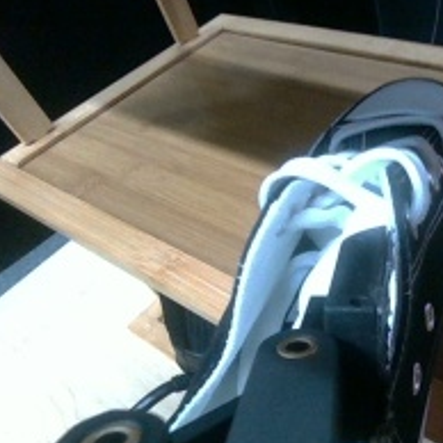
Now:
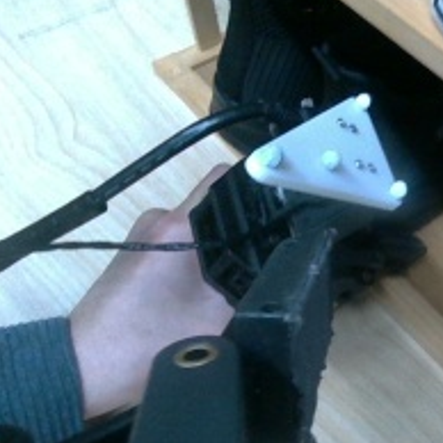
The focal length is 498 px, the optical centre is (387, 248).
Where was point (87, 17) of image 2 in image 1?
[73, 303]
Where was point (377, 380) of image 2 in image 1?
out of view
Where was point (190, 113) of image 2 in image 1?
[165, 359]
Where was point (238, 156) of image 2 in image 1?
hidden
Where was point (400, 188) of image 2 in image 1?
hidden
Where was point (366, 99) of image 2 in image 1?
hidden
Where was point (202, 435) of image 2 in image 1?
on the gripper
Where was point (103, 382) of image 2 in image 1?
out of view
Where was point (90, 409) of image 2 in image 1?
out of view
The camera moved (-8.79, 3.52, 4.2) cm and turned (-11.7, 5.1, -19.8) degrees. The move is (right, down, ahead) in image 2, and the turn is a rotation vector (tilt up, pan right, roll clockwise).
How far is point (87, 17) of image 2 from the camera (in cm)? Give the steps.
In image 1: (73, 303)
Lens distortion: small
Without the rotation = (73, 303) rotated by (11.7, -5.1, 19.8) degrees = (18, 76)
Parallax in x = 18 − 87 = -69 px
Pixels from centre = 18 − 387 = -369 px
Depth = (focal length × move right − pixels from centre × move ahead) ÷ parallax = (498 × (-8.79) − (-369) × 4.2) ÷ (-69) = (-4377.42 − (-1549.8)) ÷ (-69) = -2827.62 ÷ (-69) = 41.0 cm
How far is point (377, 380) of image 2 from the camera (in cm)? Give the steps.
In image 1: out of view, so can't triangulate
Depth ≈ 28.9 cm
